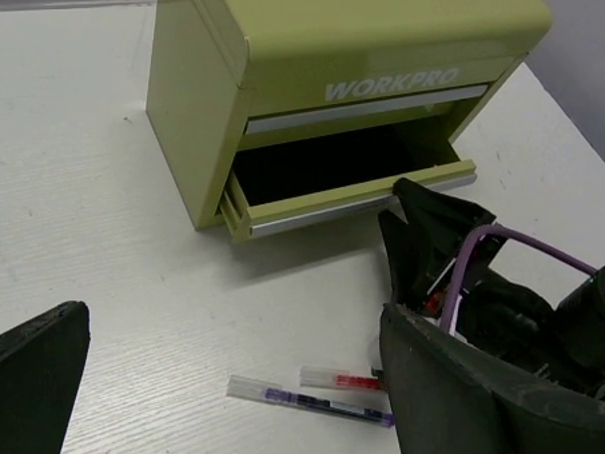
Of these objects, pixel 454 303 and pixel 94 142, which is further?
pixel 94 142

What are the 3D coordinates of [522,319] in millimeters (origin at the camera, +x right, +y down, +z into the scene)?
(158, 67, 390)

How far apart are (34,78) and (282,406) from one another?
397mm

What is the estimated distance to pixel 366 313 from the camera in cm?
48.6

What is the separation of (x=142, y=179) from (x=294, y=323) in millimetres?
195

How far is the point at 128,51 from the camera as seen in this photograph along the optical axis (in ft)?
1.854

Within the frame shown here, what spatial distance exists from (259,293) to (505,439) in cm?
39.2

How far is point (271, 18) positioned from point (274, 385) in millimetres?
273

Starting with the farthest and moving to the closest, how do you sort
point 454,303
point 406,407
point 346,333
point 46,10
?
point 46,10
point 346,333
point 454,303
point 406,407

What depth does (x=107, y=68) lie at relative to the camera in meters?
0.543

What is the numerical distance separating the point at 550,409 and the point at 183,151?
415 millimetres

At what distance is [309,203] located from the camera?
16.90 inches

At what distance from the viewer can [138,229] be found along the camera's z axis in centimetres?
45.5

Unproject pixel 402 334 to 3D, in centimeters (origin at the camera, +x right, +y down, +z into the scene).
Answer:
(2.4, 2.6, 12.8)

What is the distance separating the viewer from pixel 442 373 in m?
0.101

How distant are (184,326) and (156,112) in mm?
212

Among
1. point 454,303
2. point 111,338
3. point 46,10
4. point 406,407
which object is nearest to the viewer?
point 406,407

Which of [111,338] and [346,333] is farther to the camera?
[346,333]

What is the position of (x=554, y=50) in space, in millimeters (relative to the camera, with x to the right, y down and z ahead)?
(367, -258, 817)

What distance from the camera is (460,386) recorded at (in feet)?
0.303

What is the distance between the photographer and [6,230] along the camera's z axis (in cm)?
41.3

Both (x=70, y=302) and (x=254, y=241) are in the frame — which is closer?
(x=70, y=302)

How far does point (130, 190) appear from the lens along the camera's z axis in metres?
0.473
